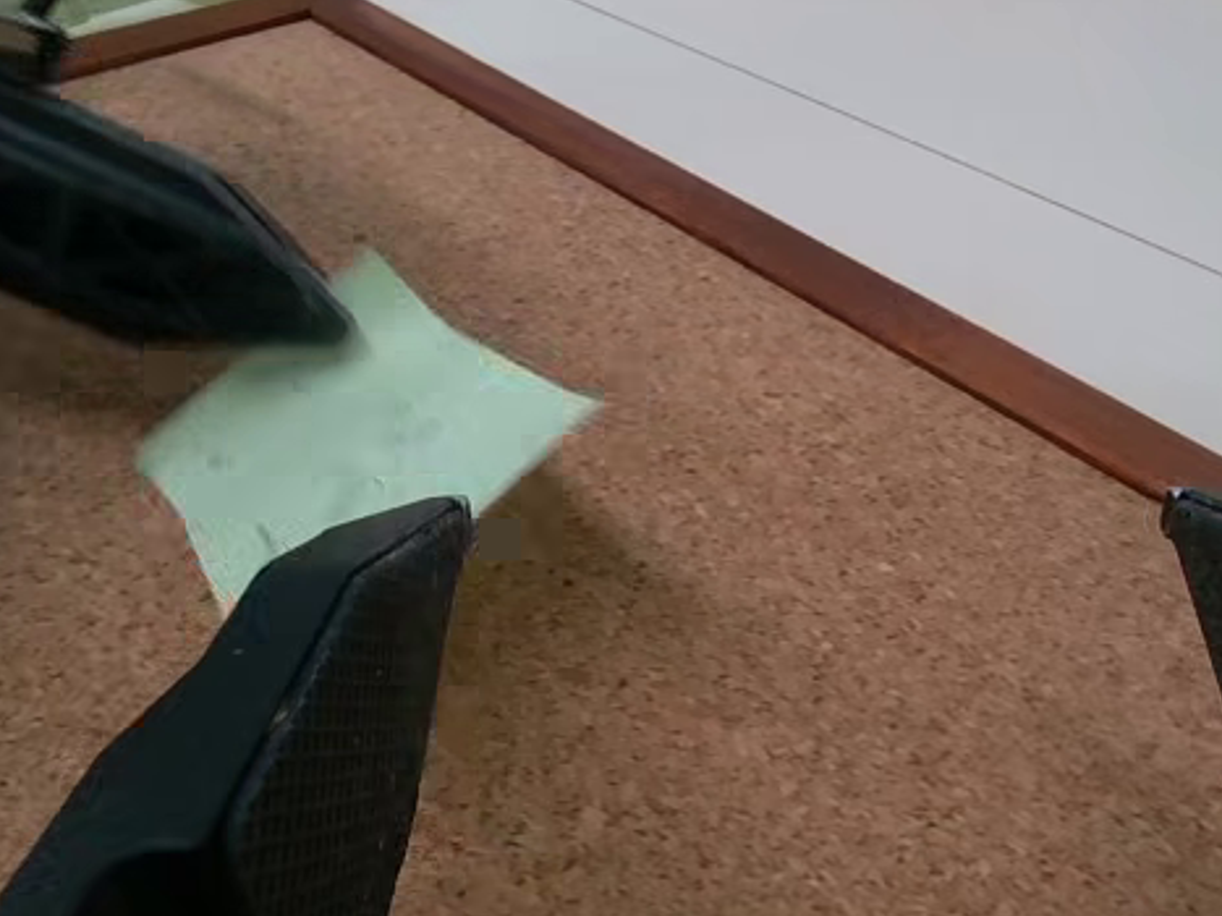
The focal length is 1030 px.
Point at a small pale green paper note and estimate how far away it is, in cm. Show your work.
Pixel: (307, 440)
Endpoints: (202, 566), (474, 340)
Apparent size = sqrt((474 - 202)^2 + (566 - 340)^2) = 354 px
True size ≈ 5.3 cm
Distance = focal length * true size / apparent size = 1030 * 5.3 / 354 = 15.4 cm
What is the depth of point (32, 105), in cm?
14.6
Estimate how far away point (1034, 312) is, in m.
0.237
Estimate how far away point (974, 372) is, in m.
0.199
